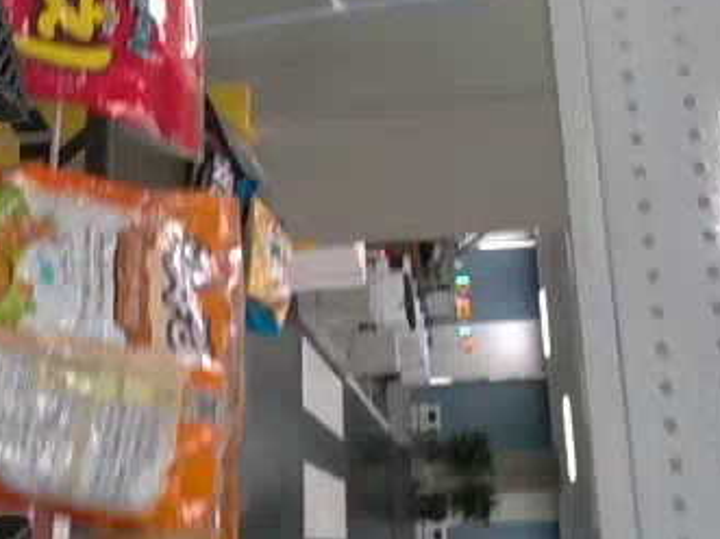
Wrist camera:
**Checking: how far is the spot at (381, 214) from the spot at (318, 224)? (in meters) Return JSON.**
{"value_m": 0.180}

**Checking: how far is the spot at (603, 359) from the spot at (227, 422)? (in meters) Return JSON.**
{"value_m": 0.163}

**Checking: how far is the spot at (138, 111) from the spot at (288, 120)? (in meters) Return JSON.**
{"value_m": 1.420}

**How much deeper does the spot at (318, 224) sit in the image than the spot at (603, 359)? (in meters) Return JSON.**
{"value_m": 1.979}

